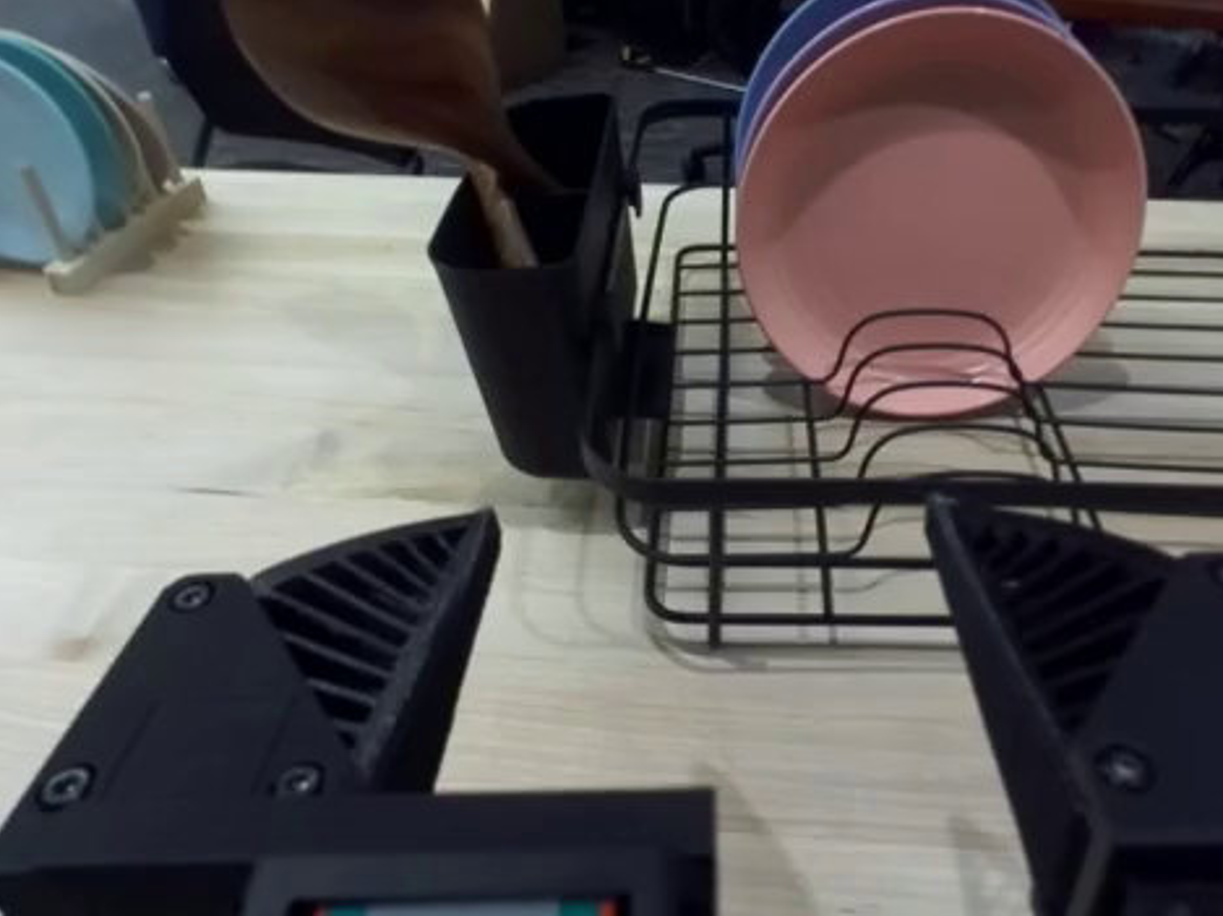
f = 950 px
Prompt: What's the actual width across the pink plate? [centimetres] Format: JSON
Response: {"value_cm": 17.4}

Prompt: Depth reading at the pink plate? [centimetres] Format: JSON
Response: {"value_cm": 41.8}

